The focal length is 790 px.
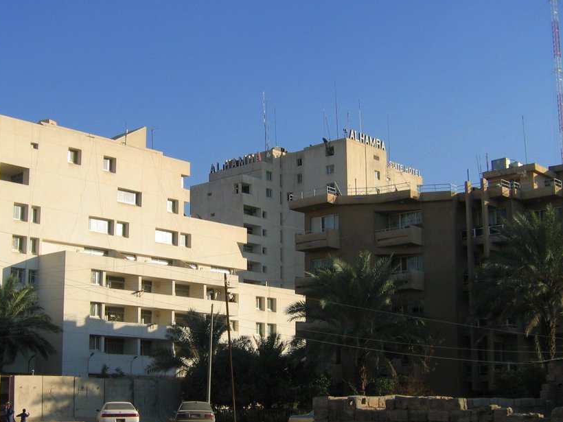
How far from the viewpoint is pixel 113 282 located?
64523mm

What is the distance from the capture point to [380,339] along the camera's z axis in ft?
139

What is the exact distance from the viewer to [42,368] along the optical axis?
58346 millimetres

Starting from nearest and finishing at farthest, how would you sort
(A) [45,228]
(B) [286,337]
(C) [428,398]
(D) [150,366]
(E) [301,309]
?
1. (C) [428,398]
2. (E) [301,309]
3. (D) [150,366]
4. (A) [45,228]
5. (B) [286,337]

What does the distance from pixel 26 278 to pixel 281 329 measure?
26.9 m

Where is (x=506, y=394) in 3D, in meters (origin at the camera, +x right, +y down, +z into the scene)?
(12.22, 10.01, 43.01)

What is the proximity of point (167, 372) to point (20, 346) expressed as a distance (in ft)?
37.7

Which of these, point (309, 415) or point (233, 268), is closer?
point (309, 415)

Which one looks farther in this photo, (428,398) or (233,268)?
(233,268)

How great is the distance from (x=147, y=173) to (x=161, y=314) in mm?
14351

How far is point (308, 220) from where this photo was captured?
58977 mm

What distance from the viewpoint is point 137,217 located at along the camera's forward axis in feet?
233

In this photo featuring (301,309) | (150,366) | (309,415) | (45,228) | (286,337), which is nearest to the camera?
(309,415)

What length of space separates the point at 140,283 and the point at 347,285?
88.0ft

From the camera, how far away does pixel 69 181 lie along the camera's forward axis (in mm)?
66178

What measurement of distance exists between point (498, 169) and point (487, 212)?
17.7m

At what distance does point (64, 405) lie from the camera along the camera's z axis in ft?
145

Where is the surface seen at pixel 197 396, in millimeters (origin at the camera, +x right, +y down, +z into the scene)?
(-5177, 11464, 47976)

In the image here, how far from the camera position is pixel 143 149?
7355 cm

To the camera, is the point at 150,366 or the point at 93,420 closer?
the point at 93,420

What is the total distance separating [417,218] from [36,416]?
27.9 m

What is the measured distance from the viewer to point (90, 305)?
6016 centimetres

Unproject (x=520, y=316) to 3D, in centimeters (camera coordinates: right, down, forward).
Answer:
(1283, 570, 4280)
